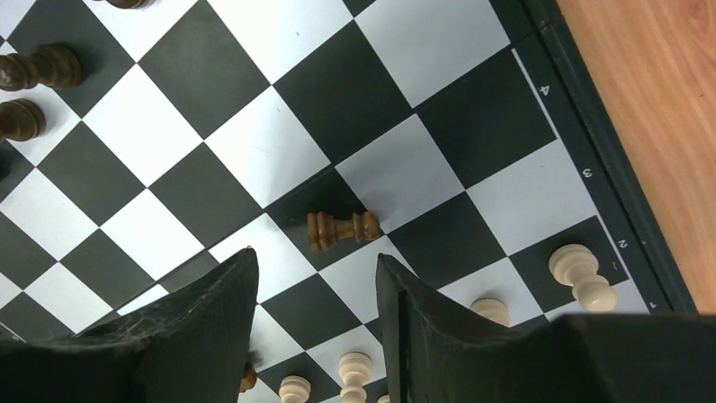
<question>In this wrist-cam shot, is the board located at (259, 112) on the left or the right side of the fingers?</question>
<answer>left</answer>
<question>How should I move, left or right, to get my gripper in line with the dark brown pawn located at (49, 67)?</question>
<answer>left</answer>
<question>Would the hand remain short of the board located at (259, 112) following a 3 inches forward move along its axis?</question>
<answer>Nope.</answer>
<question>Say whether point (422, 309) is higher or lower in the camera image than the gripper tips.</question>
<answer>Lower.</answer>
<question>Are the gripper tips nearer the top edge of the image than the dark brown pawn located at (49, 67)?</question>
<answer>Nope.</answer>
